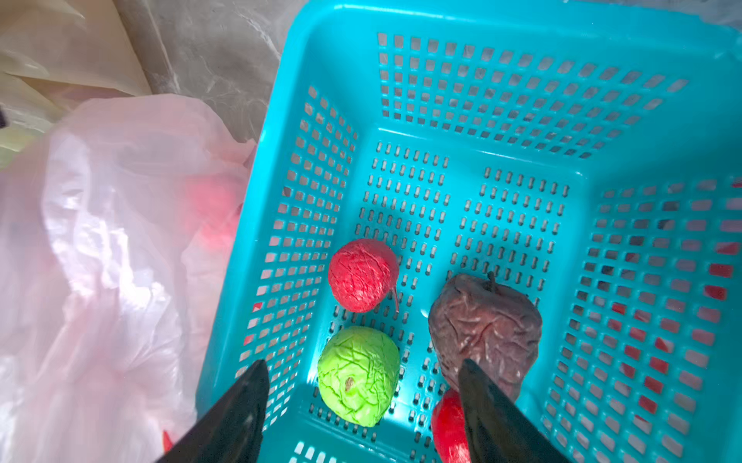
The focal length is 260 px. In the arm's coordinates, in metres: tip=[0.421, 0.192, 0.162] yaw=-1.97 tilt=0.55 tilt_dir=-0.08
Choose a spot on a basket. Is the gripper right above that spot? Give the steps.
Basket: at (519, 139)
Spot straight below the gripper: (395, 297)
Error right in the image ≈ 0.099 m
Error up in the image ≈ 0.124 m
Image right, in the arm's axes = (cos(yaw), sin(yaw)) = (cos(-1.97), sin(-1.97)) = (-0.389, -0.921)
Image up, in the arm's axes = (-sin(yaw), cos(yaw)) = (0.921, -0.389)
Move = error right * image right + error up * image up = 0.099 * (-0.389, -0.921) + 0.124 * (0.921, -0.389) = (0.076, -0.139) m
Target = tip + move = (0.421, 0.192) + (0.076, -0.139) = (0.497, 0.053) m
Length of the move = sqrt(0.076^2 + (-0.139)^2) = 0.158 m
Lined up (within 0.02 m)? 0.158 >= 0.02, so no
